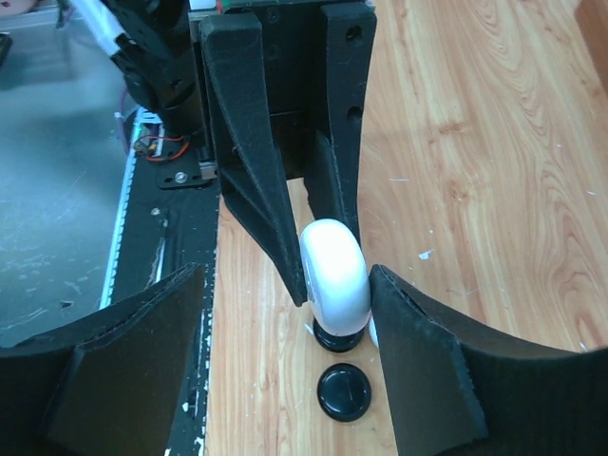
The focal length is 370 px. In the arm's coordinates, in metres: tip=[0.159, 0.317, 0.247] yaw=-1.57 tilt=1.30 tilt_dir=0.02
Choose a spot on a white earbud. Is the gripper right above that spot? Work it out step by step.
White earbud: at (336, 275)
Spot straight below the gripper: (290, 286)
Offset right in the image ~ 0.020 m
Offset up in the image ~ -0.003 m
Image right, in the arm's axes = (cos(yaw), sin(yaw)) = (cos(-1.57), sin(-1.57)) = (0.001, -1.000)
Image up, in the arm's axes = (-sin(yaw), cos(yaw)) = (1.000, 0.001)
Move = offset right * image right + offset up * image up = 0.020 * (0.001, -1.000) + (-0.003) * (1.000, 0.001) = (-0.003, -0.020) m
New position = tip + move = (0.159, 0.317) + (-0.003, -0.020) = (0.156, 0.297) m
Length of the move = sqrt((-0.003)**2 + (-0.020)**2) = 0.02022 m
Lined up (within 0.02 m)? 0.02022 >= 0.02, so no
